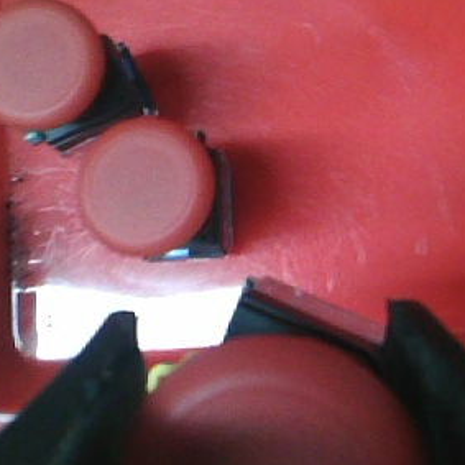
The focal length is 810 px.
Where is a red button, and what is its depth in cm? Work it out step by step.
Location: (40, 59)
Edges: (25, 126), (50, 0)
Span in the image = √((50 - 25)² + (126 - 0)²) = 128 px
Actual span ≈ 3.7 cm
Depth = focal length · actual span / span in the image = 810 · 3.7 / 128 = 23.4 cm
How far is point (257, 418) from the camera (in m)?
0.09
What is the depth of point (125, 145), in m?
0.22
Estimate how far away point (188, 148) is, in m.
0.22
